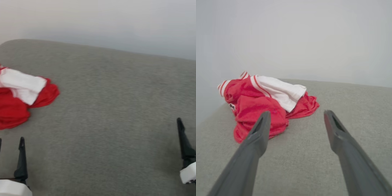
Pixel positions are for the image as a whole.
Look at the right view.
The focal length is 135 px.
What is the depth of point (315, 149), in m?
0.247
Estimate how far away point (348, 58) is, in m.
0.594
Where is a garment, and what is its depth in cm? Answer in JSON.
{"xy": [267, 103], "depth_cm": 26.8}
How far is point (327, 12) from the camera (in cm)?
52.6
